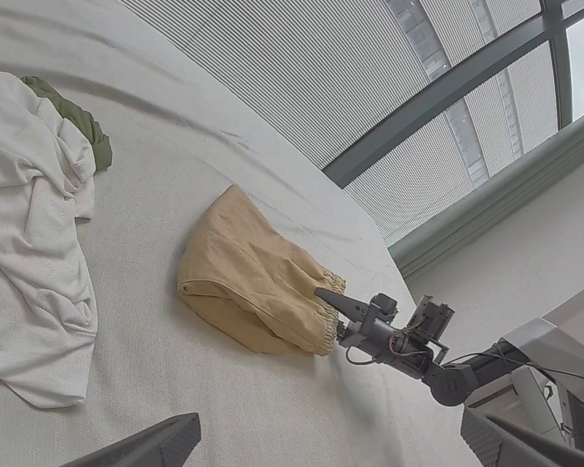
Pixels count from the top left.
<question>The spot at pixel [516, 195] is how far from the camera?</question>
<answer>5.2 feet</answer>
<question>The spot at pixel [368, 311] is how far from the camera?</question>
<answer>1.2 feet</answer>
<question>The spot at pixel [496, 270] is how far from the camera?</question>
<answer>5.4 feet</answer>
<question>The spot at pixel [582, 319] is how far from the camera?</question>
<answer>4.3 feet</answer>
